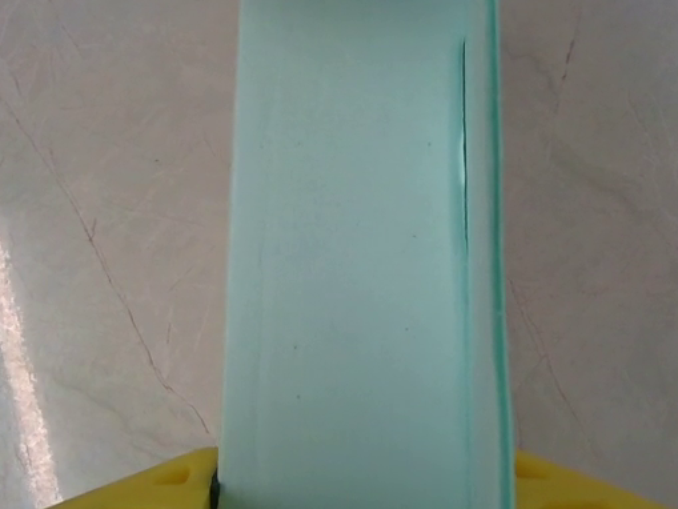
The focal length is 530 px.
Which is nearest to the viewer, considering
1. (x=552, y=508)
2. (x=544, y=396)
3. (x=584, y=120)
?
(x=552, y=508)

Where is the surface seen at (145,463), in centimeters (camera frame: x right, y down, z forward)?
(-6.5, 7.1, 17.3)

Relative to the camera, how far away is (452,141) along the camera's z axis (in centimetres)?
7.4

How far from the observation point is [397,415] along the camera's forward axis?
69 mm

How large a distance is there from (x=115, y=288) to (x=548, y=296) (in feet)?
0.506

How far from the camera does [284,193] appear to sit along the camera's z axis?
77mm

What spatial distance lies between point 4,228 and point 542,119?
0.202 m

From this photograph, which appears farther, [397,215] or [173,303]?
[173,303]

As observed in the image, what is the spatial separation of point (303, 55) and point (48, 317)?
0.492 feet

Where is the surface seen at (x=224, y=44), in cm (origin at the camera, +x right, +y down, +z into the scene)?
(-4.4, -8.0, 20.3)

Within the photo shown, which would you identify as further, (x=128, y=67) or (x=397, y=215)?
(x=128, y=67)

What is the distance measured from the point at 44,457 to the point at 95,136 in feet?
0.376

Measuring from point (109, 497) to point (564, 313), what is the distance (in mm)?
162

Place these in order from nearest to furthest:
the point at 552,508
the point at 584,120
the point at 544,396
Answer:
1. the point at 552,508
2. the point at 544,396
3. the point at 584,120

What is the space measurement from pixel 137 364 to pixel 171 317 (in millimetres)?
20

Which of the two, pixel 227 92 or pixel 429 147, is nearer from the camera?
pixel 429 147

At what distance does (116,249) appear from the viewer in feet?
0.613

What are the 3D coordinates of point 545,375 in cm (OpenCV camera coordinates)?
(7.3, 4.2, 18.1)

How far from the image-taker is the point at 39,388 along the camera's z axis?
0.177m

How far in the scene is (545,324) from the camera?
0.607ft

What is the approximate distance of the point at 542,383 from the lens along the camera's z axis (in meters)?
0.181

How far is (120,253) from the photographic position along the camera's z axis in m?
0.187

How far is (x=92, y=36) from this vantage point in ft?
0.664
